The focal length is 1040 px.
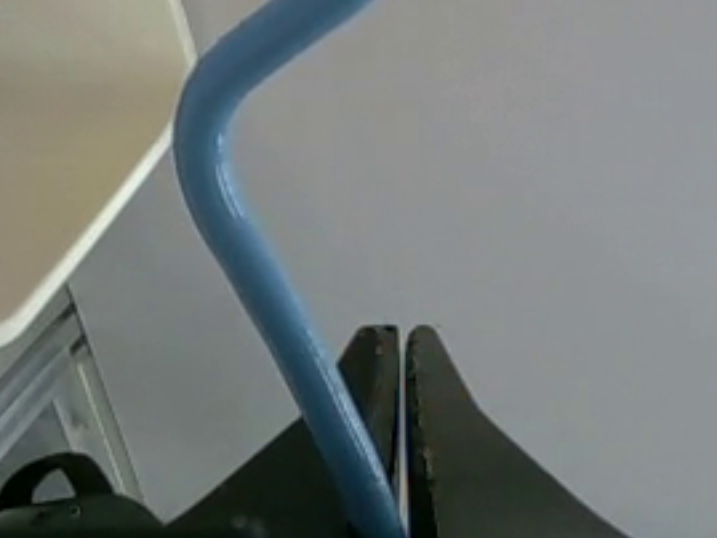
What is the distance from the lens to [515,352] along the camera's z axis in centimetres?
73.0

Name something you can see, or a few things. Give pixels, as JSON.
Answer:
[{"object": "blue hanger wire", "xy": [278, 328]}]

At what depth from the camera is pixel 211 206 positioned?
0.278ft

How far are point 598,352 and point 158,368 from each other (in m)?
0.35

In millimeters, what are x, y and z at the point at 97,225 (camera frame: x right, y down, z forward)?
(-141, -24, 568)

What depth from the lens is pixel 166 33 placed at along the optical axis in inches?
25.44

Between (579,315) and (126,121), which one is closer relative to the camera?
(126,121)

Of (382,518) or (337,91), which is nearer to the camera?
(382,518)

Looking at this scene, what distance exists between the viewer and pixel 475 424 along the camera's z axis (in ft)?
0.35

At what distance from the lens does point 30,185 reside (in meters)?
0.60

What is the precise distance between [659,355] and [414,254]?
17.8 cm

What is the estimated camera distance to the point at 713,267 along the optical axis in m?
0.65

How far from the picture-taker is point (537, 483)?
9.1cm

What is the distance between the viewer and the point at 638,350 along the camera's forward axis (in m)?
0.70

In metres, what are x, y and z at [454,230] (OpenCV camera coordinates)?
(0.064, -0.026, 0.692)

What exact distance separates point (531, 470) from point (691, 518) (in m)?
0.73

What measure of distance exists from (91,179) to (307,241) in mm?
180

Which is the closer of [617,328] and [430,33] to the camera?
[430,33]
